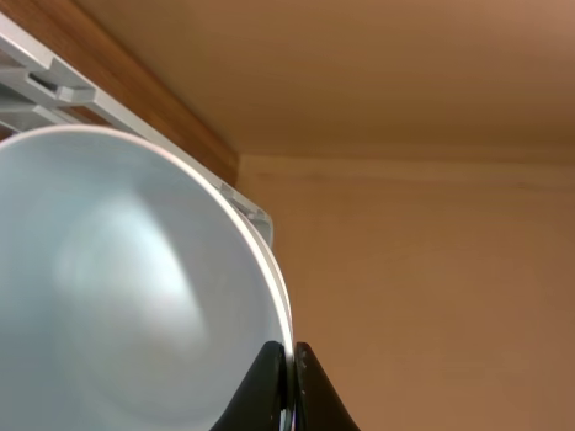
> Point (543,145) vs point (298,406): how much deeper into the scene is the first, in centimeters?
Approximately 39.9 cm.
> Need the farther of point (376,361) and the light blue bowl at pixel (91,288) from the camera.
Looks like point (376,361).
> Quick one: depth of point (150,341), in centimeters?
It's roughly 14.0 cm from the lens.
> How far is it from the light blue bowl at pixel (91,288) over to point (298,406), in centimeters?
Somewhere around 10.3 cm.
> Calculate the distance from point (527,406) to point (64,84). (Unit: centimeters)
Estimated: 54.0 cm.
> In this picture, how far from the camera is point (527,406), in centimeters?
45.0 cm, roughly.
